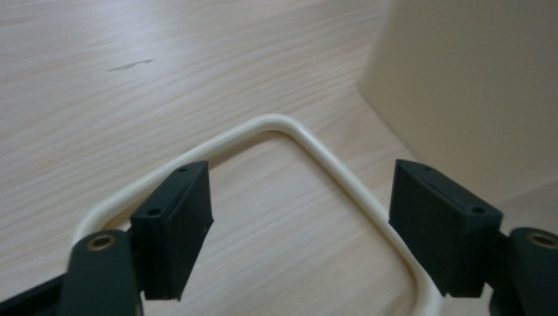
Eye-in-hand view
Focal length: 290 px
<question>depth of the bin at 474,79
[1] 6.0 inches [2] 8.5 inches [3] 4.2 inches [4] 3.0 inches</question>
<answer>[1]</answer>
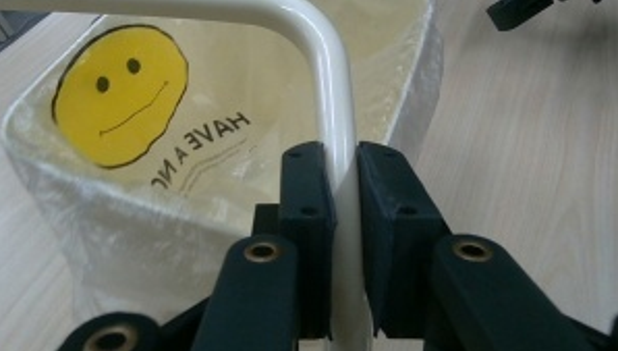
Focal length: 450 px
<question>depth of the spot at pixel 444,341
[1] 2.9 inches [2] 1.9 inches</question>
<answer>[1]</answer>
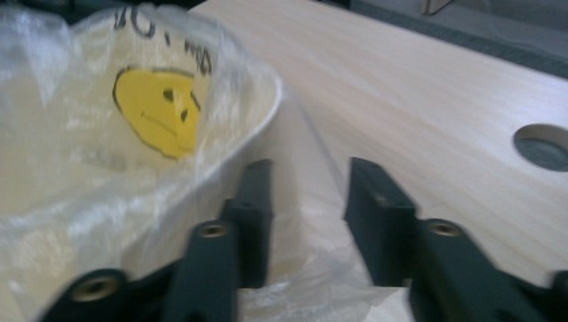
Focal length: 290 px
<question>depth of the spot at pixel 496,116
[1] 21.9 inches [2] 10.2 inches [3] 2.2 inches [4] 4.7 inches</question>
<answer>[2]</answer>
